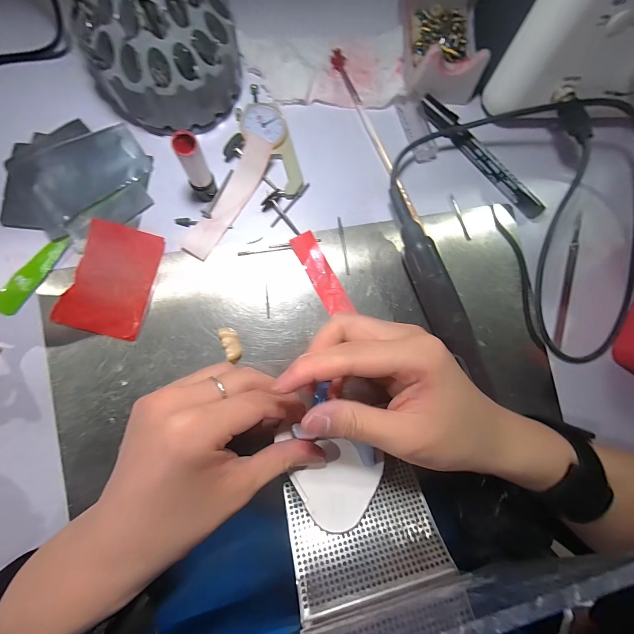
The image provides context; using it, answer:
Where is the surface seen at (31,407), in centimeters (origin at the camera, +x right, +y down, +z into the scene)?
(-20.5, 6.5, 21.5)

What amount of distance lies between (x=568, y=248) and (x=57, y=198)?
1.422 ft

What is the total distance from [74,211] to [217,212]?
103 millimetres

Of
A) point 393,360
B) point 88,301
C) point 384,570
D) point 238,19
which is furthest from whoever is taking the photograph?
point 238,19

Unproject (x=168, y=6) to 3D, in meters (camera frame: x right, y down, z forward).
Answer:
(-0.088, -0.185, 0.178)

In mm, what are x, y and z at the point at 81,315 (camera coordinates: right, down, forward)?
(-175, -1, 222)

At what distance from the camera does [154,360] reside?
22.7 cm

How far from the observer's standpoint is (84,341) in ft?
0.72

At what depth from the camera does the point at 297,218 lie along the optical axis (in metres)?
0.25

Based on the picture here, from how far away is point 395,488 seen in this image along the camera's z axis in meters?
0.22

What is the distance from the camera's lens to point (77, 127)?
0.773ft

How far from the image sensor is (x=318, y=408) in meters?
0.17

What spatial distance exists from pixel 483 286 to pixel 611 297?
13.4 centimetres

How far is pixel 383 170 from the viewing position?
26.1 centimetres

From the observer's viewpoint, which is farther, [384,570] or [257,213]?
[257,213]

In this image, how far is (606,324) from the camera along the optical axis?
28.4 centimetres

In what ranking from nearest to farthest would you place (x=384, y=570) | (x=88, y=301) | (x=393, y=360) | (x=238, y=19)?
(x=393, y=360) < (x=384, y=570) < (x=88, y=301) < (x=238, y=19)

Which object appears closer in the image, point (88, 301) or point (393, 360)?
point (393, 360)

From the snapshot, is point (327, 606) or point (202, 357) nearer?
point (327, 606)

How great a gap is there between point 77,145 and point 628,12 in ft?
1.31

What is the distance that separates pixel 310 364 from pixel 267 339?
8.4 cm

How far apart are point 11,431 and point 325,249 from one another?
26.4 cm

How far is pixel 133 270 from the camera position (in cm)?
22.9
